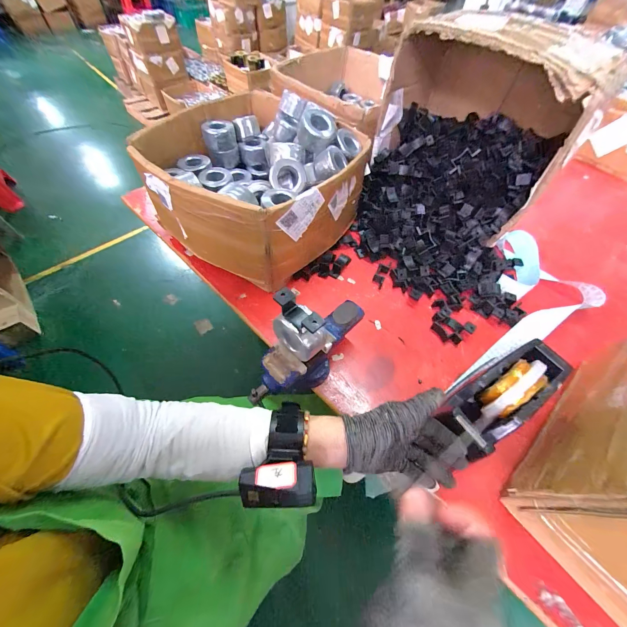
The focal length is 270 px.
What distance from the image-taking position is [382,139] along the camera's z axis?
2.097 feet

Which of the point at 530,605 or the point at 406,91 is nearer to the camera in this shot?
the point at 530,605

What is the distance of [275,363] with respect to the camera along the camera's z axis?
33.6cm

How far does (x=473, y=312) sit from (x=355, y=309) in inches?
10.41

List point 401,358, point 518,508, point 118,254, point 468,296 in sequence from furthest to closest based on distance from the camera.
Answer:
1. point 118,254
2. point 468,296
3. point 401,358
4. point 518,508

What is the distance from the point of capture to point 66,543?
21.4 cm

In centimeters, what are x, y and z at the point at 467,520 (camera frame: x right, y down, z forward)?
(11.2, 15.0, 19.7)

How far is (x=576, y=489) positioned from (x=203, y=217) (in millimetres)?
548

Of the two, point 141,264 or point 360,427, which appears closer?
point 360,427

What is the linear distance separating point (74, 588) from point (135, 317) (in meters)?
1.510

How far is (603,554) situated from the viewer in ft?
0.825

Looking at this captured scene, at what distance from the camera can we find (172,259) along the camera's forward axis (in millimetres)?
1562

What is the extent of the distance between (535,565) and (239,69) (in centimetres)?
256.4

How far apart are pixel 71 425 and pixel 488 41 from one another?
693mm

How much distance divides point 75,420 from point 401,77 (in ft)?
2.574

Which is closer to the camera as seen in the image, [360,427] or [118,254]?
[360,427]

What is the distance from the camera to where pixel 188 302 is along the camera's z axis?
60.78 inches

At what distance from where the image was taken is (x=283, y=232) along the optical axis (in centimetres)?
41.5

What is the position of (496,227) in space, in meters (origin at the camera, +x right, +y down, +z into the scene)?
(0.355, -0.166, 0.528)

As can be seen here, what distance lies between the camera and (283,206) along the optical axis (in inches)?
14.85

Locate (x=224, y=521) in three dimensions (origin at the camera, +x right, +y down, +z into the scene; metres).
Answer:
(-0.139, 0.324, 0.424)

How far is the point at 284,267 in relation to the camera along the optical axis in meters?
0.470

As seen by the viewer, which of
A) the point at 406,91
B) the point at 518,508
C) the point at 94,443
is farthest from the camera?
the point at 406,91
